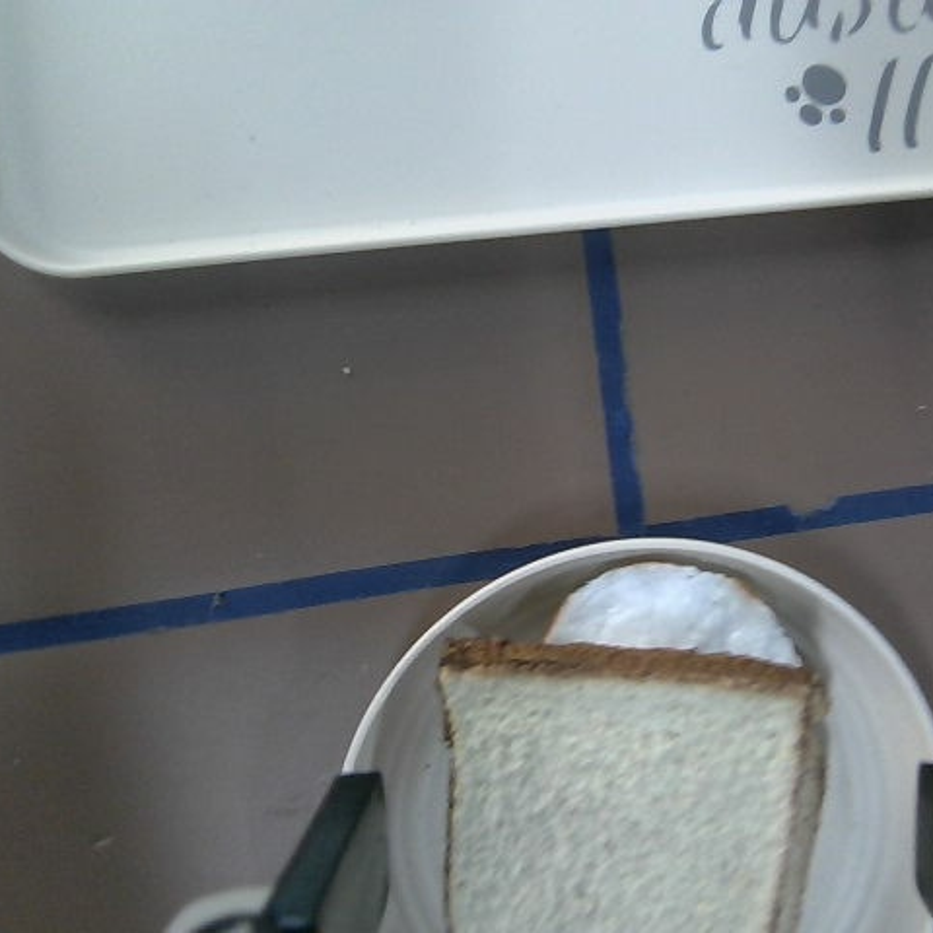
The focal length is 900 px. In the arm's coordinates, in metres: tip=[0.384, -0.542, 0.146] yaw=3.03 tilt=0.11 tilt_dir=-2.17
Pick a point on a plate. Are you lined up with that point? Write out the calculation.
Plate: pixel (881, 727)
Going straight down, the gripper lands at: (601, 662)
Offset right in the picture ≈ 0.095 m
Offset up in the picture ≈ -0.032 m
Picture right, in the arm's axes = (cos(yaw), sin(yaw)) = (cos(3.03), sin(3.03)) = (-0.994, 0.111)
Picture up, in the arm's axes = (-sin(yaw), cos(yaw)) = (-0.111, -0.994)
Move = offset right × picture right + offset up × picture up = 0.095 × (-0.994, 0.111) + (-0.032) × (-0.111, -0.994) = (-0.091, 0.042) m
Target = tip + move = (0.384, -0.542) + (-0.091, 0.042) = (0.293, -0.500) m
Length of the move = √((-0.091)² + 0.042²) = 0.100 m
Lined up (within 0.02 m)? 0.100 ≥ 0.02, so no
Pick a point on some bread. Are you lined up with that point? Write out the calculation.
Bread: pixel (640, 786)
Going straight down, the gripper lands at: (601, 662)
Offset right in the picture ≈ 0.011 m
Offset up in the picture ≈ -0.038 m
Picture right, in the arm's axes = (cos(yaw), sin(yaw)) = (cos(3.03), sin(3.03)) = (-0.994, 0.111)
Picture up, in the arm's axes = (-sin(yaw), cos(yaw)) = (-0.111, -0.994)
Move = offset right × picture right + offset up × picture up = 0.011 × (-0.994, 0.111) + (-0.038) × (-0.111, -0.994) = (-0.007, 0.039) m
Target = tip + move = (0.384, -0.542) + (-0.007, 0.039) = (0.377, -0.503) m
Length of the move = √((-0.007)² + 0.039²) = 0.040 m
Lined up (within 0.02 m)? 0.040 ≥ 0.02, so no
